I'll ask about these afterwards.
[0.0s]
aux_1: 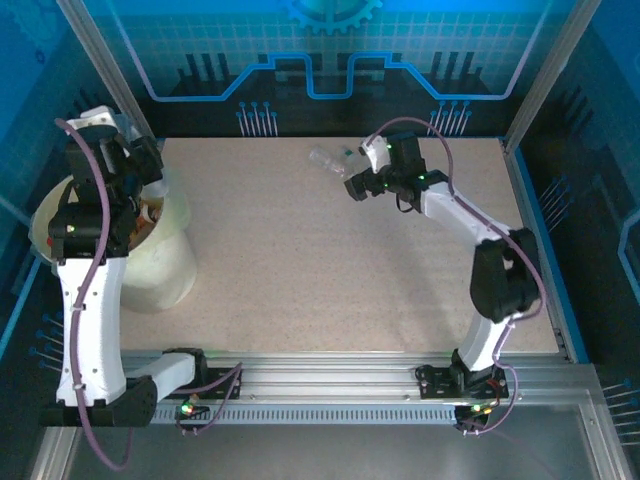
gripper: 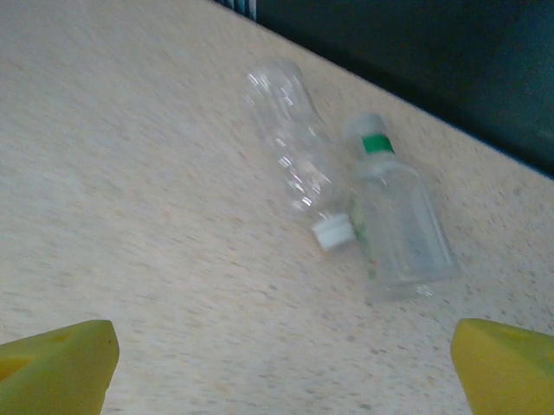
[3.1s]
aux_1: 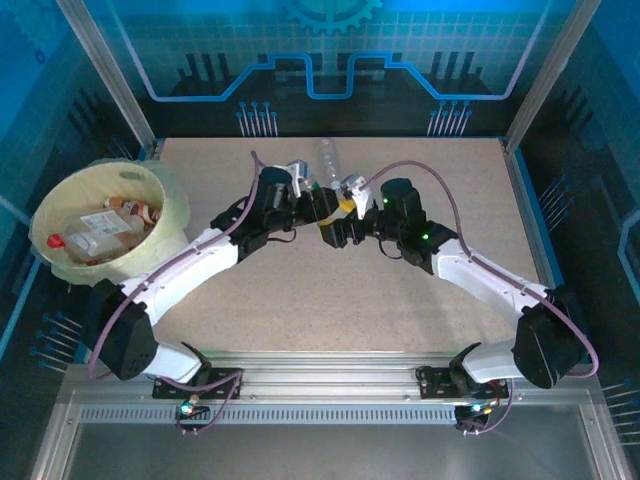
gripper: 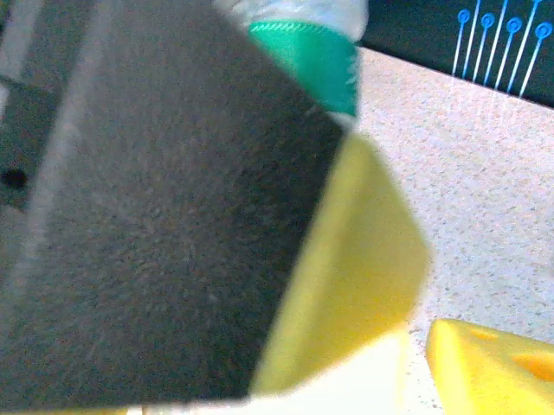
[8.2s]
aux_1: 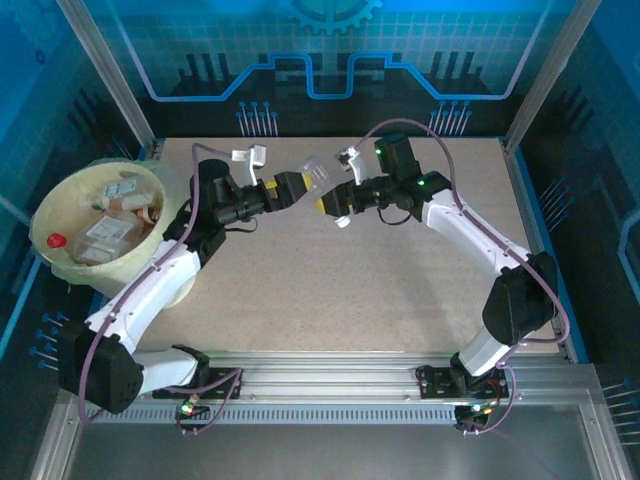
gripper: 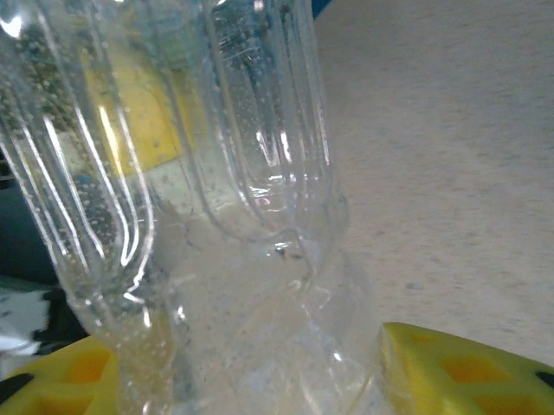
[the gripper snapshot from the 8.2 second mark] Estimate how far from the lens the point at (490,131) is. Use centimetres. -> 33.4 centimetres
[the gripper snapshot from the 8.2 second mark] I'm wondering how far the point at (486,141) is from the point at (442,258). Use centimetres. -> 12.7 centimetres
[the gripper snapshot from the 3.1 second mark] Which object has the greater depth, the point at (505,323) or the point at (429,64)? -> the point at (429,64)
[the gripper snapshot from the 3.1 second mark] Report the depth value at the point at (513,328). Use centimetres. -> 28.6 centimetres
